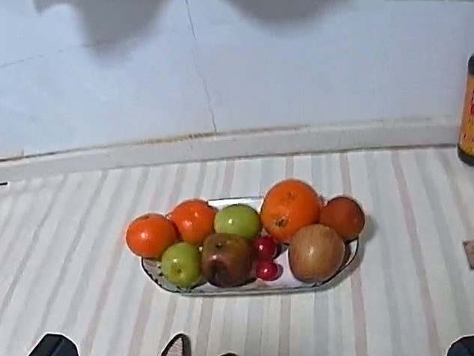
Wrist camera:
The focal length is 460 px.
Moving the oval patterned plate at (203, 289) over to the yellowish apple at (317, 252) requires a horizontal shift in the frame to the right.
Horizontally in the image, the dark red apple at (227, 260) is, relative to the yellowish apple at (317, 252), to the left.
